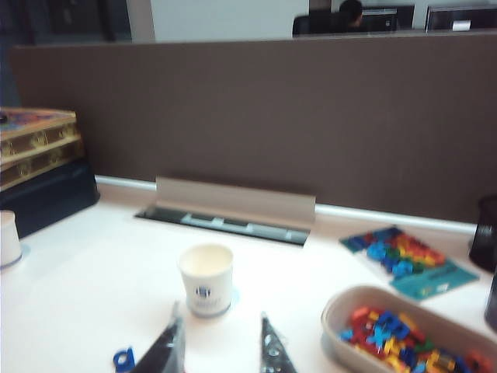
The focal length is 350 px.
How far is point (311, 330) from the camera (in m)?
0.444
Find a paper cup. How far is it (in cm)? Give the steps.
Pixel: (206, 264)
Endpoints: (205, 245), (205, 316)
Size in the image = 316 − 245 = 71 px
Real size ≈ 9.1 cm
Distance from the camera = focal length × real size ÷ size in the image = 350 × 9.1 ÷ 71 = 44.9 cm
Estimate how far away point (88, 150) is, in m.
0.892
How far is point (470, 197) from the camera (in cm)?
60.4
